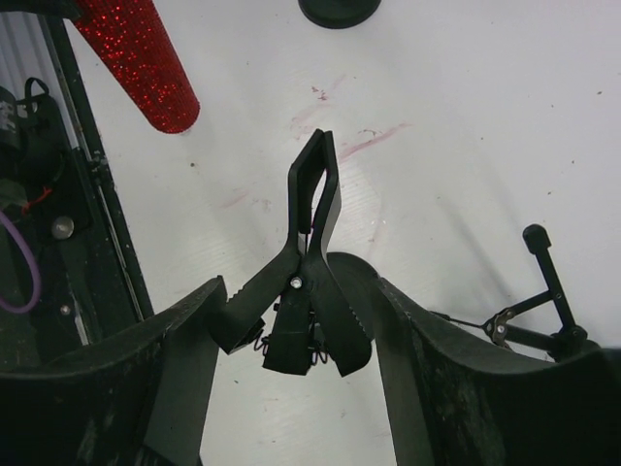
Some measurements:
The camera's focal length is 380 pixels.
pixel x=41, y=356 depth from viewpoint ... 0.445 meters
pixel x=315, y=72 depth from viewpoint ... 0.472 meters
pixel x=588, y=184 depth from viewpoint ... 0.412 meters
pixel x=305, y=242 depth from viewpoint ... 0.127 meters
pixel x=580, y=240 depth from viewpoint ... 0.403 meters
